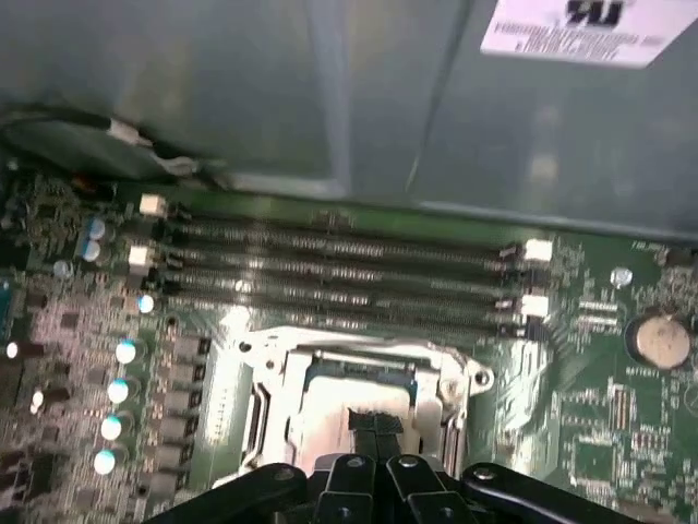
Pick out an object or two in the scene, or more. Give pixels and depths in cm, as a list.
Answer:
- coin battery (659, 342): 16.4 cm
- case wall (327, 98): 10.6 cm
- cpu (327, 407): 16.4 cm

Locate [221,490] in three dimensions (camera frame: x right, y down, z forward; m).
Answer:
(-0.029, 0.051, 0.098)

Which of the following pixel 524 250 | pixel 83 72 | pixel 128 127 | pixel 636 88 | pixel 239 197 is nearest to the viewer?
pixel 636 88

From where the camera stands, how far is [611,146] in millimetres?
107

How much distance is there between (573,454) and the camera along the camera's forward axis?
0.17 meters

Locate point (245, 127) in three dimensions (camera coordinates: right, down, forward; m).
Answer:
(-0.031, -0.043, 0.130)

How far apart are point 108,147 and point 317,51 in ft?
0.34

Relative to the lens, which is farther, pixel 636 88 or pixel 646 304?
pixel 646 304

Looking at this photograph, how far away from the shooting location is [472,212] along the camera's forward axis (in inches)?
6.84

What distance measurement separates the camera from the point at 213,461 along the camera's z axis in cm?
16.9

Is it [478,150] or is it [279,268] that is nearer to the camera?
[478,150]

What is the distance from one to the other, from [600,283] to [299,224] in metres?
0.12

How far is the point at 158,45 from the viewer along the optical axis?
9.4cm

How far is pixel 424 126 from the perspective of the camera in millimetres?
111

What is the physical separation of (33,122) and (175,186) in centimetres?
5.9

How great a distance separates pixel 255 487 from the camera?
0.10 meters

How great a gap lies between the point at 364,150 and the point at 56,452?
169mm

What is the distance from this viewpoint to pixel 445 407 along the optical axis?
16.4cm
